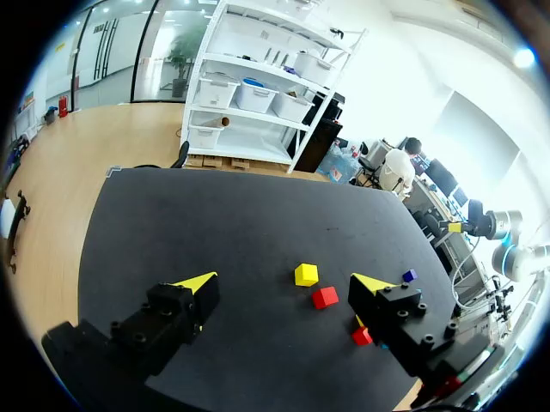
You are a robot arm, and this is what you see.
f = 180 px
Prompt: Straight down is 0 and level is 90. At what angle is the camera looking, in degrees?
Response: 49

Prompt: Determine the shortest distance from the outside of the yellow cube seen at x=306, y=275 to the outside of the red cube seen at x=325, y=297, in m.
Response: 0.015

